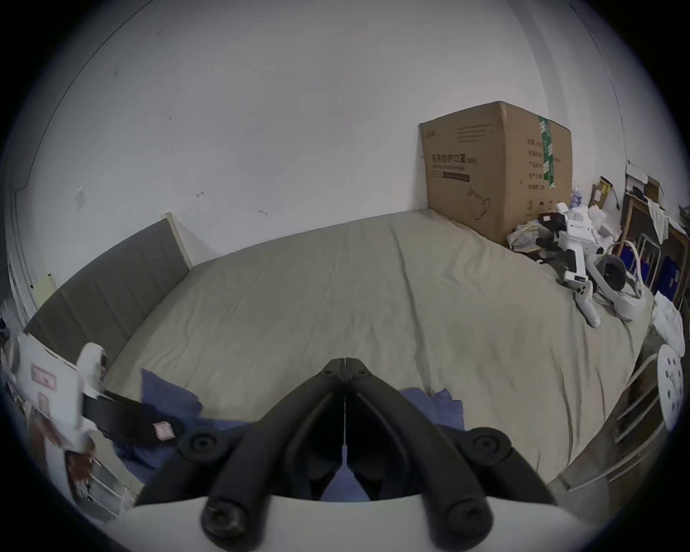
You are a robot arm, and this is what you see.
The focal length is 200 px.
**Question:** Is the point at (x=423, y=362) nearer to the camera than the point at (x=500, y=272), or the other way round?
**Answer:** The point at (x=423, y=362).

**Question:** Camera-to-point at (x=431, y=182) range, in centimetres? No need to be exact.
**Answer:** Approximately 96 centimeters.

**Question:** Check which of the point at (x=324, y=211) and the point at (x=484, y=419) is farther from the camera.
**Answer:** The point at (x=324, y=211).

**Question:** Which is farther away in this picture, the point at (x=308, y=306) or the point at (x=392, y=226)?
**Answer:** The point at (x=392, y=226).

